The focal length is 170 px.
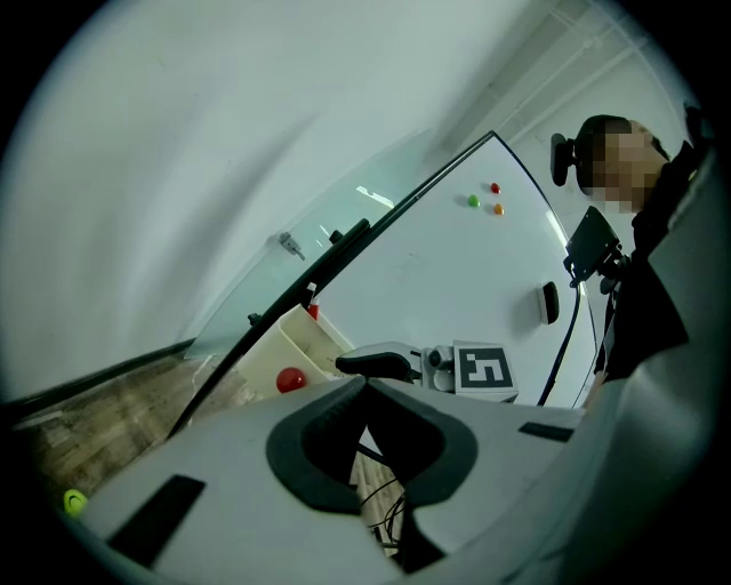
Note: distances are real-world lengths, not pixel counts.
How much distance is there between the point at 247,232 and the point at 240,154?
365 millimetres

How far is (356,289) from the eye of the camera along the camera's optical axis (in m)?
0.286

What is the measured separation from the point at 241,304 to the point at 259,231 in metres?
0.438

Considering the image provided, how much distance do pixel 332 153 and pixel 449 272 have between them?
0.728 m

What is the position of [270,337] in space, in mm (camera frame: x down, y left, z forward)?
(51, 104, 172)

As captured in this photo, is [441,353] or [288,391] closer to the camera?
[288,391]

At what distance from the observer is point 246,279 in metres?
0.835

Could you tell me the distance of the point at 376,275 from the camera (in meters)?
0.290

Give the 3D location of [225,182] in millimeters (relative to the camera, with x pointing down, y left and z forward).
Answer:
(-314, 401, 366)

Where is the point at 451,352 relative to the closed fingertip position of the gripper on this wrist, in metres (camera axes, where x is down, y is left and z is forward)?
(0.017, -0.092, 0.070)

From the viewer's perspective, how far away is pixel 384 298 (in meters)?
0.291

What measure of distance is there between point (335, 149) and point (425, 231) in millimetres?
649

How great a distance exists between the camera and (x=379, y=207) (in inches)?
40.89

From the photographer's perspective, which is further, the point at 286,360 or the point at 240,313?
the point at 240,313

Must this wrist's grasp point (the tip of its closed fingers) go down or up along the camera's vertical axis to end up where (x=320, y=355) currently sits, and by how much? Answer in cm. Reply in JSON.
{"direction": "down", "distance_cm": 3.6}

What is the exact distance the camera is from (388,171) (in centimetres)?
101.8

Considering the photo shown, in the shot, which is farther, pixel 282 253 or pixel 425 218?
pixel 282 253

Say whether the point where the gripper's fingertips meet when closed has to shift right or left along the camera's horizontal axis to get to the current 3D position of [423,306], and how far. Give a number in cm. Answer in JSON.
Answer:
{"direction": "right", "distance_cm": 9.6}

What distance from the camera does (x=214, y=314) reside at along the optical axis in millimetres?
795

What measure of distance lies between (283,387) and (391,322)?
194mm

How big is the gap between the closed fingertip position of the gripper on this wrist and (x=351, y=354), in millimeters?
108

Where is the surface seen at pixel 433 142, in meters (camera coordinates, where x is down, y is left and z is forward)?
(-1.222, -0.561, 1.095)

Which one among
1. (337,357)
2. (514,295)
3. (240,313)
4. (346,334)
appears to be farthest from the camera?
(240,313)

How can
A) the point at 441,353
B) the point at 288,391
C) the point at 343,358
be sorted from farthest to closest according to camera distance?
the point at 343,358
the point at 441,353
the point at 288,391

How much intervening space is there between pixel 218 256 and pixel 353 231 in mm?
666

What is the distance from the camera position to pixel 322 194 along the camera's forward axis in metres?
0.896

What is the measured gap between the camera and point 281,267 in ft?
2.938
